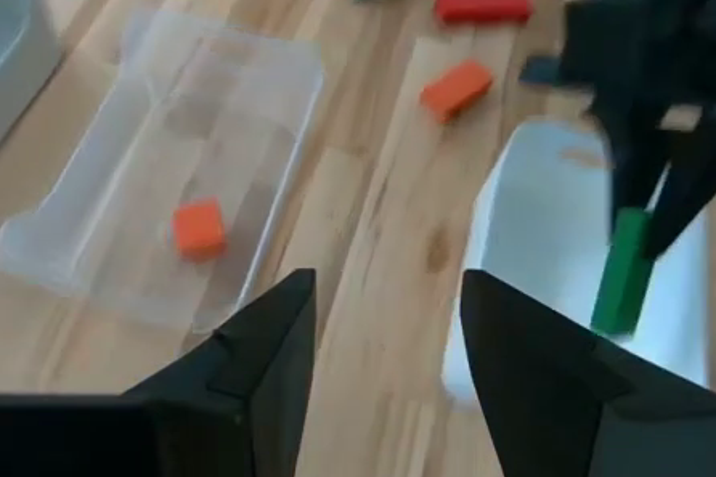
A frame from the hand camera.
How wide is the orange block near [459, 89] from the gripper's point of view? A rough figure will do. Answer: around 3 cm
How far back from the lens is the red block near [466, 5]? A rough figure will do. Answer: around 49 cm
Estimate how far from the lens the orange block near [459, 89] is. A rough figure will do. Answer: around 44 cm
